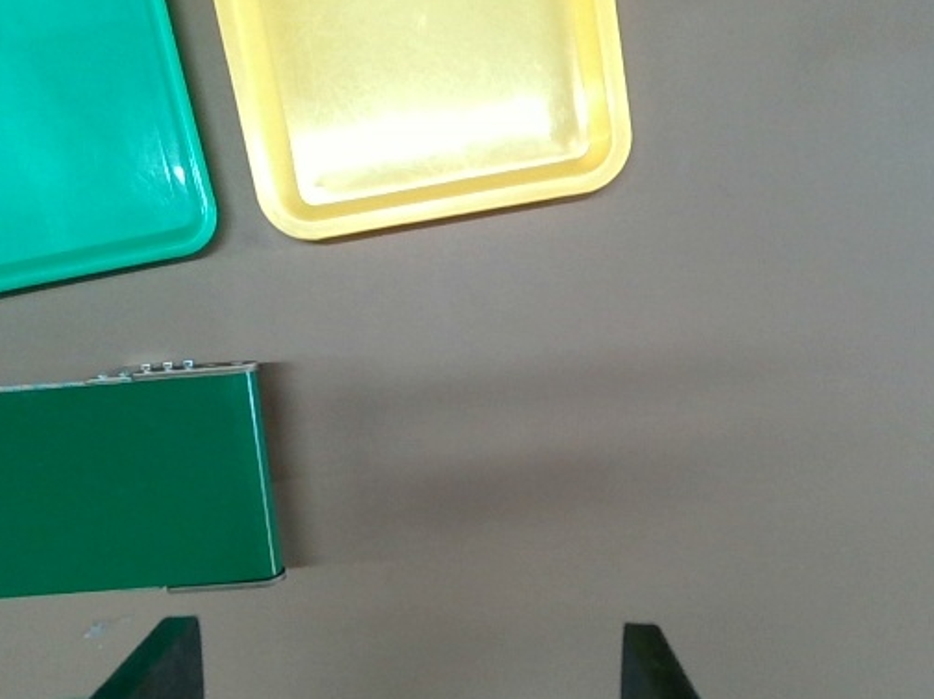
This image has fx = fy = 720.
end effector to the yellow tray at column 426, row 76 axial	14.6 in
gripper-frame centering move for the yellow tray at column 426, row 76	left: 0.5 in, up: 9.2 in
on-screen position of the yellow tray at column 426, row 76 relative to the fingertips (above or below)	above
